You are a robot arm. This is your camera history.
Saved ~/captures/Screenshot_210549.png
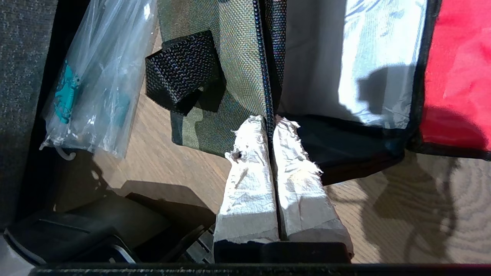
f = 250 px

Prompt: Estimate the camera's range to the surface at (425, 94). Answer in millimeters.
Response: 269

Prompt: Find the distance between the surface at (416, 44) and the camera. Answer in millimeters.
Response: 255

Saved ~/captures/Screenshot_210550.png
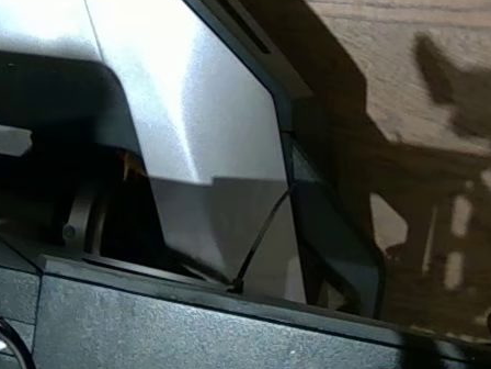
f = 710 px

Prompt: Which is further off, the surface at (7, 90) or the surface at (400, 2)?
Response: surface at (400, 2)

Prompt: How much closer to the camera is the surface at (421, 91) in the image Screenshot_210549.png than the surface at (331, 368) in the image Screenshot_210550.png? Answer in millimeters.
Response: 93

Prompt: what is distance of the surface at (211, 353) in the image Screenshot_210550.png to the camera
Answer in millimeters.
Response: 374

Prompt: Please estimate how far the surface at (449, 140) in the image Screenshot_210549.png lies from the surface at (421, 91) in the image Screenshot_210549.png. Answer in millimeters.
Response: 64

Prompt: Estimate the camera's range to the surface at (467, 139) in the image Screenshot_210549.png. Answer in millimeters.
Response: 263

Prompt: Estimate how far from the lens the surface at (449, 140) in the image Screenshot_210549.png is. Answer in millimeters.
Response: 270

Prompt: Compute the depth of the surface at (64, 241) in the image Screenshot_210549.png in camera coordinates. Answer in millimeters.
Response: 292

